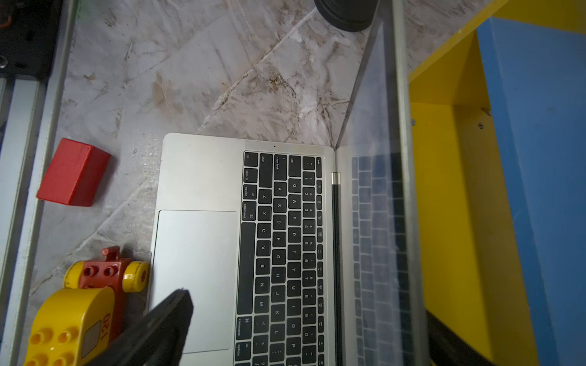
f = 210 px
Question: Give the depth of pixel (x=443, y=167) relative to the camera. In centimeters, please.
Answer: 30.8 centimeters

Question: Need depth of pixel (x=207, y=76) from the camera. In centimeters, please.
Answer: 27.1 centimeters

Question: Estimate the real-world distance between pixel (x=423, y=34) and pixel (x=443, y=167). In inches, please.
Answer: 8.9 inches

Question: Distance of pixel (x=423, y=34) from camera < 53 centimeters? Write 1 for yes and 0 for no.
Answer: 1

